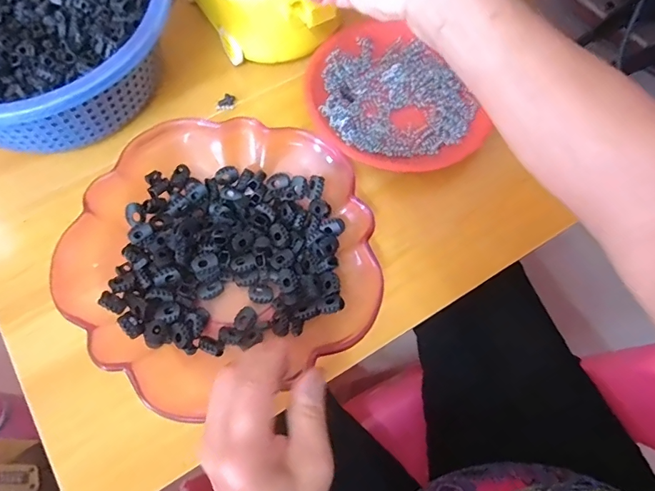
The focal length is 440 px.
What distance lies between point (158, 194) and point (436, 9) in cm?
26.5

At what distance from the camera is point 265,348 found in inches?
10.46

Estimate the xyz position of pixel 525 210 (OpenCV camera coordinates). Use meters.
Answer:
(0.178, -0.031, 0.411)

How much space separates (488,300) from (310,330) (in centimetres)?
25.3

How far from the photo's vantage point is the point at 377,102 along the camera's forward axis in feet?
1.575

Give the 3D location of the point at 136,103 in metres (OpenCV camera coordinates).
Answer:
(-0.191, -0.141, 0.436)

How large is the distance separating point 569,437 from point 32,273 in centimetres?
57.1

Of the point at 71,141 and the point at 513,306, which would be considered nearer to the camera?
the point at 71,141

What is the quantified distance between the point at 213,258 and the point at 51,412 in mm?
182

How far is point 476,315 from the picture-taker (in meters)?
0.535

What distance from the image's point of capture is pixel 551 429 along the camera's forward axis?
494 millimetres

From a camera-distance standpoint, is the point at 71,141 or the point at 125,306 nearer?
the point at 125,306

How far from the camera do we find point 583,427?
479 millimetres

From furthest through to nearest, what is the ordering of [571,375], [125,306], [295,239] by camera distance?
[571,375], [295,239], [125,306]

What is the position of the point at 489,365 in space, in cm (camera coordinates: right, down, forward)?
(19.1, 14.4, 52.9)

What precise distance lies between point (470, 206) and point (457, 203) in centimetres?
1.2

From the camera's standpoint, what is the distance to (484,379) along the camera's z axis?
0.529 metres

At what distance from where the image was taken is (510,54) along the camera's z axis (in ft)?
0.963

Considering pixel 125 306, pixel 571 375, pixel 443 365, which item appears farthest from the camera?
pixel 443 365

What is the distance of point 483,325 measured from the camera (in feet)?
1.746

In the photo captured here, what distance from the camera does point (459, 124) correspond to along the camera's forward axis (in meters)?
0.465

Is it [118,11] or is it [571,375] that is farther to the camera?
[571,375]

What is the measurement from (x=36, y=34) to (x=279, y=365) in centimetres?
37.0
